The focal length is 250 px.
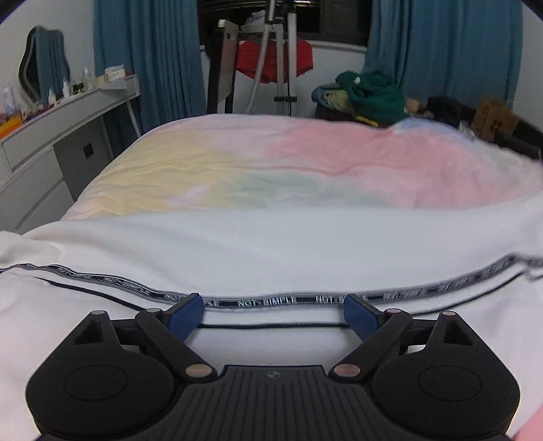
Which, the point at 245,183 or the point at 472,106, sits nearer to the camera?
the point at 245,183

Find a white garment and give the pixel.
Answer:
(271, 247)

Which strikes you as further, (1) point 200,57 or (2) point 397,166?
(1) point 200,57

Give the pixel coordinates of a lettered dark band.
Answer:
(267, 301)

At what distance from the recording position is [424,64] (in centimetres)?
123.4

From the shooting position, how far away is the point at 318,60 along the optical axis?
1412 mm

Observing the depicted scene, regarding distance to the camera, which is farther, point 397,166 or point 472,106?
point 472,106

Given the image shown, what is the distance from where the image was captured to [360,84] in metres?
1.170

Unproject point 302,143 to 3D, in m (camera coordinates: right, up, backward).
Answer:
(0.046, 0.163, -0.435)

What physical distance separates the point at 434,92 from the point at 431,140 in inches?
56.04

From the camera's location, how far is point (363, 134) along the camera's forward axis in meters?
0.487

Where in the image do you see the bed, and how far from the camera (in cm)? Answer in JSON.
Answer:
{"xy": [237, 163], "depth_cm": 37.9}

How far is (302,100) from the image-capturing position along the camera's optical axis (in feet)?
5.201

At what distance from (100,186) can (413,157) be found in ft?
1.863

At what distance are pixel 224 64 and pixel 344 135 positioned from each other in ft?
2.455

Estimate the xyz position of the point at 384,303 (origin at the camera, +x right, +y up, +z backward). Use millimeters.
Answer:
(67, -43, -146)

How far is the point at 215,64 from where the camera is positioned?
82.1 centimetres

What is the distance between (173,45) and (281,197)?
175.6cm

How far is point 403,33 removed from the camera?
1.108 metres

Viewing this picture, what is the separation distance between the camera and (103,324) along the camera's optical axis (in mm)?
73

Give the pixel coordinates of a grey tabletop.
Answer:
(68,101)
